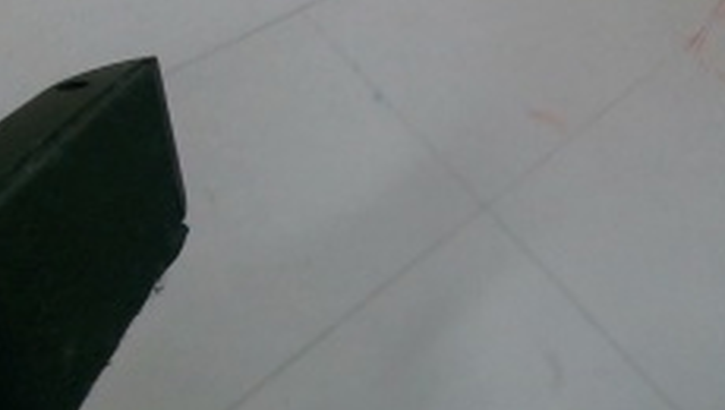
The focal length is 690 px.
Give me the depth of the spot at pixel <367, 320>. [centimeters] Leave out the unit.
18.6
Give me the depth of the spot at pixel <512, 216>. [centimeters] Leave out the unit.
20.4
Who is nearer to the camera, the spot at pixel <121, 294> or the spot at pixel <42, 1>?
spot at pixel <121, 294>
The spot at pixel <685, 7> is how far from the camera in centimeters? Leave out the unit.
25.3
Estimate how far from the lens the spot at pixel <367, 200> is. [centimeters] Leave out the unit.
20.2
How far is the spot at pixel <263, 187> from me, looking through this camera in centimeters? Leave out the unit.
20.0
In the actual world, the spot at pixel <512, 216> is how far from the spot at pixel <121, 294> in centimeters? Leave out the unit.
14.4
